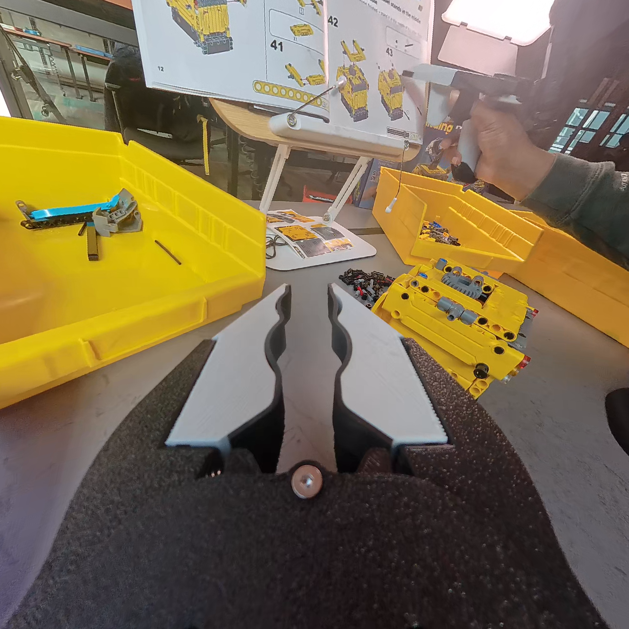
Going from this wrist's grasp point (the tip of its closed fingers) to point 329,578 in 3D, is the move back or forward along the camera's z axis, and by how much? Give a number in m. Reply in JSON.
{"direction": "back", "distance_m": 0.112}

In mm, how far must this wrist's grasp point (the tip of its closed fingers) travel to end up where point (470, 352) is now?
112

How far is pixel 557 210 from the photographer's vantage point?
0.331m

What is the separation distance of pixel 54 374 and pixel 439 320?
9.29 inches

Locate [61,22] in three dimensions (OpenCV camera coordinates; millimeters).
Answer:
(-928, -1069, 967)

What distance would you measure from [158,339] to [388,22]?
1.485 ft

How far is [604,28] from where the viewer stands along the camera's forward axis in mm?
270

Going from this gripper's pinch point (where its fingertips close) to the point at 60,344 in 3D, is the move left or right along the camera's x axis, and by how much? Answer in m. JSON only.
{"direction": "left", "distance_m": 0.139}

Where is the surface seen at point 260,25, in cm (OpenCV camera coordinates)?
(-4.8, -26.0, 23.7)

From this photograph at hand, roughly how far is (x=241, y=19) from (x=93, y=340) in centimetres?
29.1

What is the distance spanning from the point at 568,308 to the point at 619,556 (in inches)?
15.69

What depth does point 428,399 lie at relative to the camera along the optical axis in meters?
0.074

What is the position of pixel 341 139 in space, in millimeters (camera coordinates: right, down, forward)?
(31, -205, 309)

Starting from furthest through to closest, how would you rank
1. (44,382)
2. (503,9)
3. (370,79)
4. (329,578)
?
(503,9) → (370,79) → (44,382) → (329,578)

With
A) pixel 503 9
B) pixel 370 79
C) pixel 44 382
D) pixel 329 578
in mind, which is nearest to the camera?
pixel 329 578

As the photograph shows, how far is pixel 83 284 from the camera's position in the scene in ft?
0.823

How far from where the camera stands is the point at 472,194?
0.593 metres

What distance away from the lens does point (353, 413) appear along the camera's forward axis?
7.0cm

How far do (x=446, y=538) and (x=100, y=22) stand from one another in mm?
1733

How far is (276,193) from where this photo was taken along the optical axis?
292.0 centimetres

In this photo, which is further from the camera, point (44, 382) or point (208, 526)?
point (44, 382)

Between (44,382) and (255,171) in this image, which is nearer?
(44,382)

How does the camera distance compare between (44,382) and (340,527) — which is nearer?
(340,527)

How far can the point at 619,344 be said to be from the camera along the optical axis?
0.401 metres

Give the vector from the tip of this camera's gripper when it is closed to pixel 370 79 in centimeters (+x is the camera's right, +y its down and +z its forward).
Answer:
(7.0, -27.7, 17.4)

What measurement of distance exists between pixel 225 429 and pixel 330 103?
1.171 feet

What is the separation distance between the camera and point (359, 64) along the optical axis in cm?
31.3
